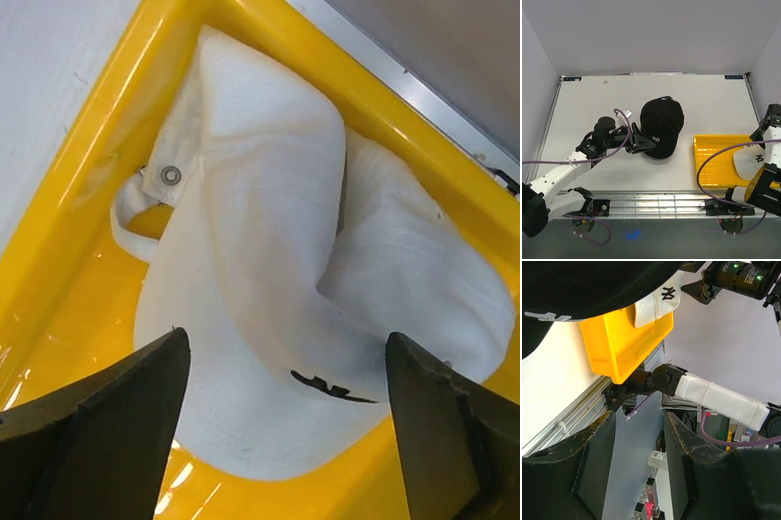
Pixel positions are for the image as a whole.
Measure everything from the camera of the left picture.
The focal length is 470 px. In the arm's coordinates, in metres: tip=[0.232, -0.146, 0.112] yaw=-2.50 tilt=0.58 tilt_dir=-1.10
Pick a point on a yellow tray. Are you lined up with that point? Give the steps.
Yellow tray: pixel (68, 239)
Spot straight below the gripper: (286, 343)
Error right in the picture ≈ -0.086 m
Error up in the picture ≈ 0.022 m
Picture right, in the arm's axes = (cos(yaw), sin(yaw)) = (cos(-2.50), sin(-2.50)) = (-0.801, -0.598)
Picture up, in the arm's axes = (-sin(yaw), cos(yaw)) = (0.598, -0.801)
Move = error right * picture right + error up * picture up = -0.086 * (-0.801, -0.598) + 0.022 * (0.598, -0.801) = (0.082, 0.034) m
Target = tip + move = (0.232, -0.146) + (0.082, 0.034) = (0.314, -0.112) m
Length of the move = sqrt(0.082^2 + 0.034^2) = 0.089 m
Lined up (within 0.02 m)? 0.089 >= 0.02, so no
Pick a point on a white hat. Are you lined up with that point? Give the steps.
White hat: pixel (270, 298)
Spot straight below the gripper: (286, 343)
Error right in the picture ≈ -0.004 m
Error up in the picture ≈ 0.013 m
Picture right, in the arm's axes = (cos(yaw), sin(yaw)) = (cos(-2.50), sin(-2.50)) = (-0.801, -0.598)
Picture up, in the arm's axes = (-sin(yaw), cos(yaw)) = (0.598, -0.801)
Move = error right * picture right + error up * picture up = -0.004 * (-0.801, -0.598) + 0.013 * (0.598, -0.801) = (0.011, -0.008) m
Target = tip + move = (0.232, -0.146) + (0.011, -0.008) = (0.243, -0.154) m
Length of the move = sqrt(0.011^2 + (-0.008)^2) = 0.014 m
Lined up (within 0.02 m)? 0.014 < 0.02, so yes
